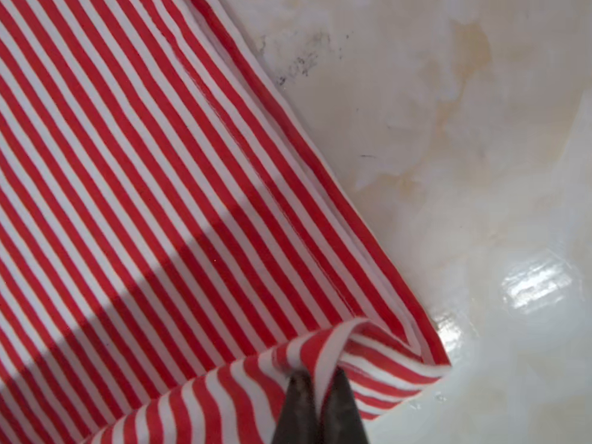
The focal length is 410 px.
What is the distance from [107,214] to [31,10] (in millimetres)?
83

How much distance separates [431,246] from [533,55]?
0.251 ft

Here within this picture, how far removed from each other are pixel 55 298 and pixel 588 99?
227mm

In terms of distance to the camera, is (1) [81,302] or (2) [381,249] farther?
(1) [81,302]

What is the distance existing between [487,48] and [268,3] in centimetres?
8.5

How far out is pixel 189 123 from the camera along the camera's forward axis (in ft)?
0.525

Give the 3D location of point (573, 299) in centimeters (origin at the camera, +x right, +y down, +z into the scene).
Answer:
(10.5, 2.7, 15.2)

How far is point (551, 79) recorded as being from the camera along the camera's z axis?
0.137 metres

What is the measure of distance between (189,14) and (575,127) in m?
0.151

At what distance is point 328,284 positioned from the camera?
16.3 cm

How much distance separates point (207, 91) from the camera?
0.512ft

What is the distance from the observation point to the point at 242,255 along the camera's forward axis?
167 mm

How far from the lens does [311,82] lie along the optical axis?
0.153m

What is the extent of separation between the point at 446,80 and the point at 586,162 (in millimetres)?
58

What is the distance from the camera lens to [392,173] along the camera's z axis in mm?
155

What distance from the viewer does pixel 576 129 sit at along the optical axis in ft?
0.457

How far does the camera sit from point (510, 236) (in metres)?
0.152

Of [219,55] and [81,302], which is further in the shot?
[81,302]

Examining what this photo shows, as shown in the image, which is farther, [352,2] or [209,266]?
[209,266]

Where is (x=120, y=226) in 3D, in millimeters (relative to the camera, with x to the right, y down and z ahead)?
(-72, 0, 174)

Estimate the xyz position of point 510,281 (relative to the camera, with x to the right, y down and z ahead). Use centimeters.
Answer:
(8.3, 2.1, 15.5)
